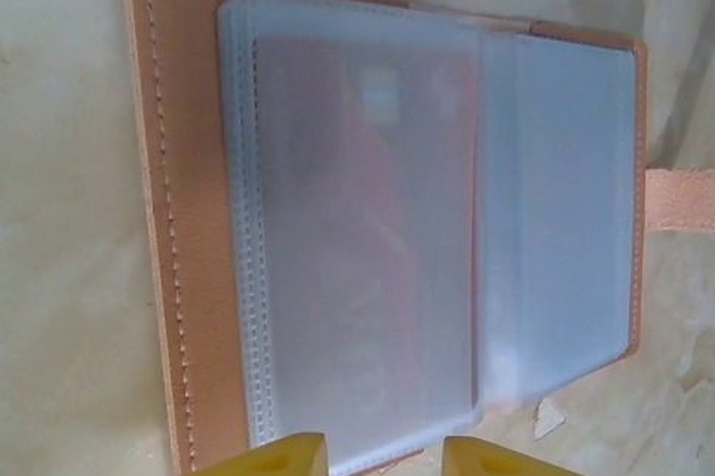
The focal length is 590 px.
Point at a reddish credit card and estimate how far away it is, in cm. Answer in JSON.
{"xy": [358, 119], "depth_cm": 11.7}
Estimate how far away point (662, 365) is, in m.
0.226
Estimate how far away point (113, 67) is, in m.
0.097
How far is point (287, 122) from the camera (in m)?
0.108
